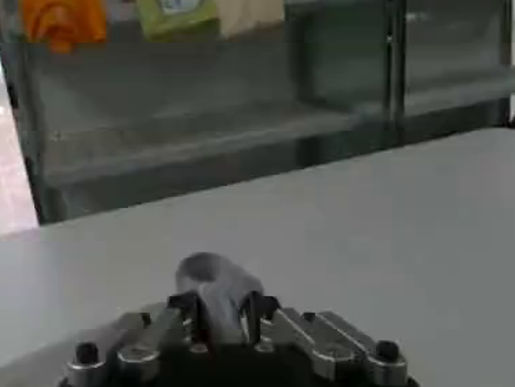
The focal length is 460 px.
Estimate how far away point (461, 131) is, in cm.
187.1
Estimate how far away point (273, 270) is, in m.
0.428
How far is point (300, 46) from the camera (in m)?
1.574
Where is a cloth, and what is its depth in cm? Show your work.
Position in the image: (61, 6)
Edge pixels: (24, 24), (104, 8)
Size in pixels = √((104 - 24)² + (24 - 8)²) = 82 px
Actual size ≈ 18.1 cm
Depth = focal length × actual size / size in pixels = 460 × 18.1 / 82 = 101.5 cm
